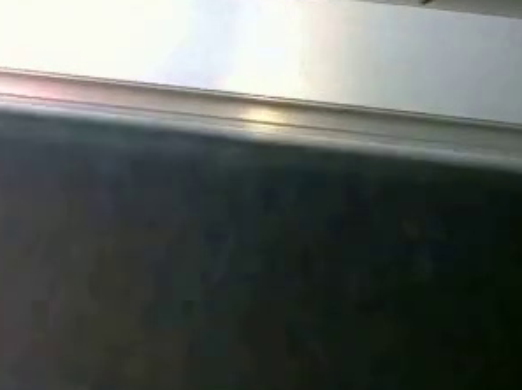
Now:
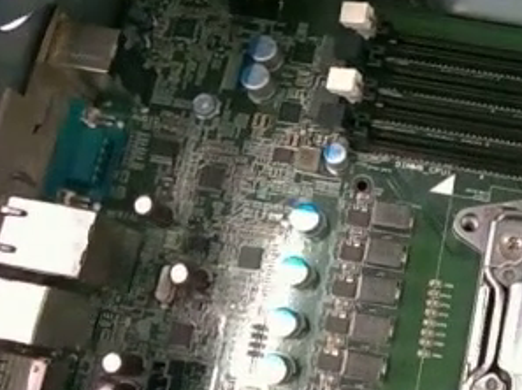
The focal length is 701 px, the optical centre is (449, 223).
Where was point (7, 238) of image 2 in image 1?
out of view
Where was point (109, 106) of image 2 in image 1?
out of view
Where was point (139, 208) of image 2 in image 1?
out of view
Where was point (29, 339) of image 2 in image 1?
out of view
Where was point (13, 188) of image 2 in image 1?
out of view
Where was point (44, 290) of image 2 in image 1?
out of view
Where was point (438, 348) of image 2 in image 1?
out of view
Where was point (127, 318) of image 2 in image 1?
out of view
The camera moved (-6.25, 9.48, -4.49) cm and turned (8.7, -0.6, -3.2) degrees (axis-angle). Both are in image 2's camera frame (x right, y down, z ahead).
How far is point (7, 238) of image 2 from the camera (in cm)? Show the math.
Match in image 1: out of view, so can't triangulate
Estimated depth ≈ 16.5 cm
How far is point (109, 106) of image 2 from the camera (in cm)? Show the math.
Match in image 1: out of view, so can't triangulate
Estimated depth ≈ 20.0 cm
